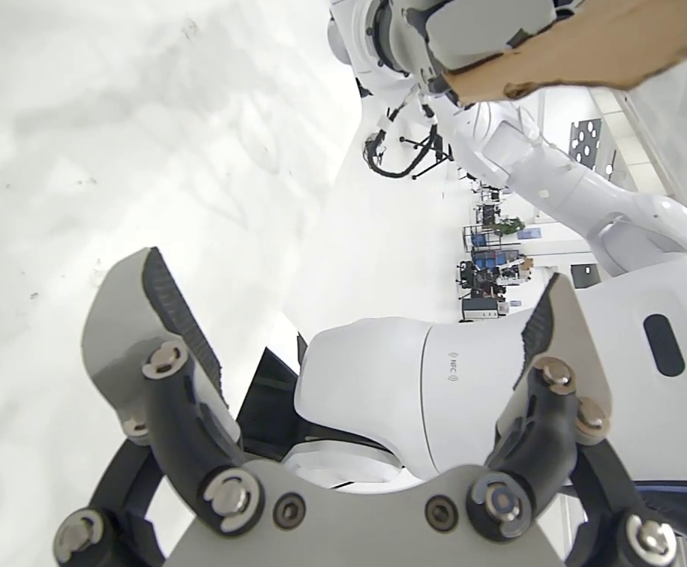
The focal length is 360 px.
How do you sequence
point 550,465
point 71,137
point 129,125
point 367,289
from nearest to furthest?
1. point 550,465
2. point 71,137
3. point 129,125
4. point 367,289

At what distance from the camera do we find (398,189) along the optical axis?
3769 millimetres

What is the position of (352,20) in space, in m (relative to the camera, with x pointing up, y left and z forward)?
(0.228, -0.007, 0.294)

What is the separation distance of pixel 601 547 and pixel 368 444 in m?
0.47

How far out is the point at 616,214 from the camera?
471 mm

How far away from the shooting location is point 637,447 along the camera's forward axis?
32.1cm

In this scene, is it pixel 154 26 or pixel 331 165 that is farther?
pixel 331 165

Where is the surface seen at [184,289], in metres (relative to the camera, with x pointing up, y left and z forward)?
(-0.005, 0.138, 0.318)

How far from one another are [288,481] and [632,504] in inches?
2.74

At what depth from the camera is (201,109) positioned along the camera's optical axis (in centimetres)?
33.6

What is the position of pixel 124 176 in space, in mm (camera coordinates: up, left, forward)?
(80, 163, 267)

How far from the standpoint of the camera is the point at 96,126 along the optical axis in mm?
247

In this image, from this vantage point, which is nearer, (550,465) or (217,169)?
(550,465)

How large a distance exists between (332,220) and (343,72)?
1.71 meters

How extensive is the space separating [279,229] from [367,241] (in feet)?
8.27

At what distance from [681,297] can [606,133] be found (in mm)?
7349

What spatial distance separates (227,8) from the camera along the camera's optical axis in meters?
0.37

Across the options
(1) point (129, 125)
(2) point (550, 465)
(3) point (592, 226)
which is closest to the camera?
(2) point (550, 465)

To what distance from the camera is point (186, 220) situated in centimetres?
32.0

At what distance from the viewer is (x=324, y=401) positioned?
1.682 feet

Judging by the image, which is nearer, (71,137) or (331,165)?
(71,137)

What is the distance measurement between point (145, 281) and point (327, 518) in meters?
0.07

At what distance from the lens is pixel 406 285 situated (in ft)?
12.75
